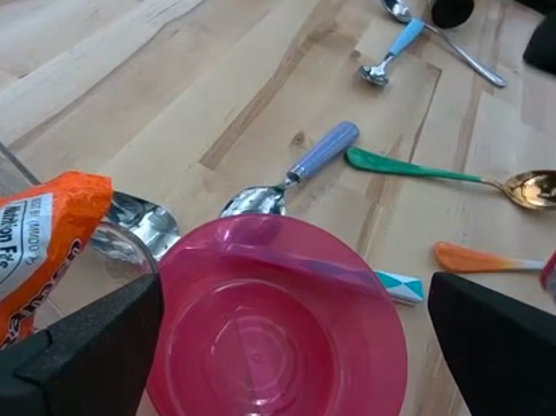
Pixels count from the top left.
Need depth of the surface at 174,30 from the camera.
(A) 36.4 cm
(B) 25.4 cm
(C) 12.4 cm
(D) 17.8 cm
(A) 36.4 cm
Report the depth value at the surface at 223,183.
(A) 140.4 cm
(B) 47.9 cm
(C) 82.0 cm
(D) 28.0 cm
(D) 28.0 cm
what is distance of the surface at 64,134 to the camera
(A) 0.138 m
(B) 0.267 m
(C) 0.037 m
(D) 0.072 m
(B) 0.267 m
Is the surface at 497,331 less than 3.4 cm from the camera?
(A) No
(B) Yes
(A) No
